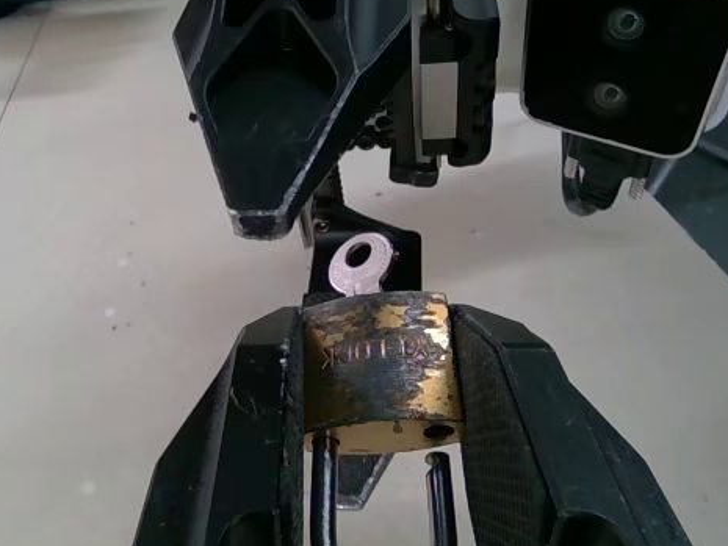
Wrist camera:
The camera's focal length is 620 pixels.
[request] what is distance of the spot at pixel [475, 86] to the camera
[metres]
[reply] 0.131 m
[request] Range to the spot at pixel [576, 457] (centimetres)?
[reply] 6.4 cm
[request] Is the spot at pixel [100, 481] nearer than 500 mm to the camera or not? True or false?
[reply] true
